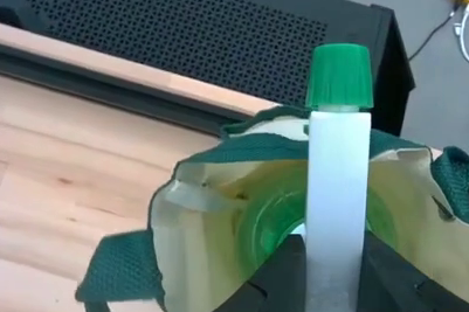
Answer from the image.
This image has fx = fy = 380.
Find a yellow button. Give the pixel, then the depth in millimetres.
Not in frame.
